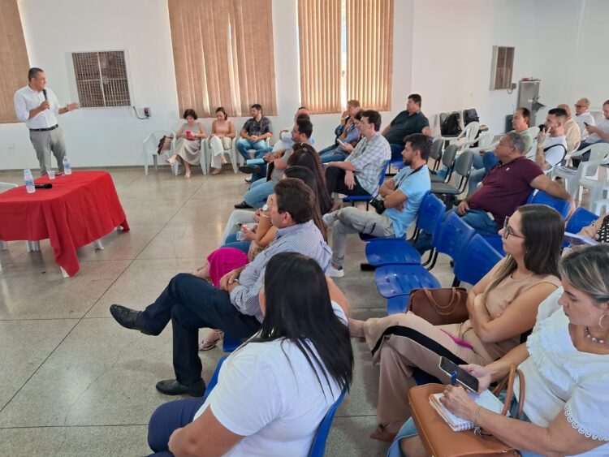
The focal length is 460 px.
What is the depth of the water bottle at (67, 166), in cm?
511.2
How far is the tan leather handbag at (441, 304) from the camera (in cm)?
236.6
